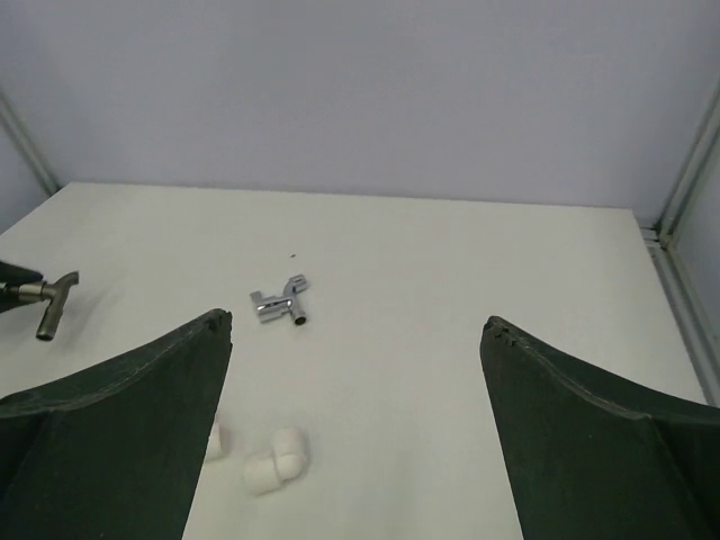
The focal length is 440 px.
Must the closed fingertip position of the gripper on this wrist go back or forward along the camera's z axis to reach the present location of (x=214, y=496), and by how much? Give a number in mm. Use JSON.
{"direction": "forward", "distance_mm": 275}

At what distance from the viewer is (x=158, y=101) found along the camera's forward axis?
0.76 m

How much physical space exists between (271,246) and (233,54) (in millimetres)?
303

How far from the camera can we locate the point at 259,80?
696 millimetres

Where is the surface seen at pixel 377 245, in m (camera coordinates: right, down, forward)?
(0.025, -0.037, 0.686)

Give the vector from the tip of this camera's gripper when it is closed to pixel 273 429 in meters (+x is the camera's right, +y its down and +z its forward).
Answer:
(-0.092, 0.154, 0.323)

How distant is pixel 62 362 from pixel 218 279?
8.82 inches

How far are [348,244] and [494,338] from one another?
1.852 feet

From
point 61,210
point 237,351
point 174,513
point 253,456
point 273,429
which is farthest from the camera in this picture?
point 61,210

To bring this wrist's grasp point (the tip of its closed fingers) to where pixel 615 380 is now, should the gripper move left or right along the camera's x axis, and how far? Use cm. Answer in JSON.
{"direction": "right", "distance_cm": 5.5}

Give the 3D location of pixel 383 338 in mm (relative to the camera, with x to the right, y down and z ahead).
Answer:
(27, 86, 551)

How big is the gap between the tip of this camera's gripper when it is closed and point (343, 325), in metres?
0.43

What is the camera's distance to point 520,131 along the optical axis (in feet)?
2.16

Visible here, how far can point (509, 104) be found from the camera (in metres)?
0.64

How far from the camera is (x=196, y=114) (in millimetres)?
764

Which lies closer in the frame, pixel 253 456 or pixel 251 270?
pixel 253 456

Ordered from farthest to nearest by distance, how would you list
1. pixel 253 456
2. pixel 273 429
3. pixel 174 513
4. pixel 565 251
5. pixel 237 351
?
pixel 565 251 > pixel 237 351 > pixel 273 429 > pixel 253 456 > pixel 174 513

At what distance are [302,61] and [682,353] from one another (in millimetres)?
634

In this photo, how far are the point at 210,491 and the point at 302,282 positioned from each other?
0.28 m

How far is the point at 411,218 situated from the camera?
0.73 metres

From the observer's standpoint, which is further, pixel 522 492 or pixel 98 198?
pixel 98 198

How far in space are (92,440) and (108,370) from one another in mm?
21

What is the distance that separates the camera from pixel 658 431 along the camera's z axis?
6.0 centimetres

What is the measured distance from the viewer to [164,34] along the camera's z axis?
678mm

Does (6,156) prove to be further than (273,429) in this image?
Yes

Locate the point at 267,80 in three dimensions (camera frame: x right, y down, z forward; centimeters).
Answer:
(-14.9, -29.9, 69.3)

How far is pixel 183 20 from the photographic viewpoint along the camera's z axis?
2.158ft
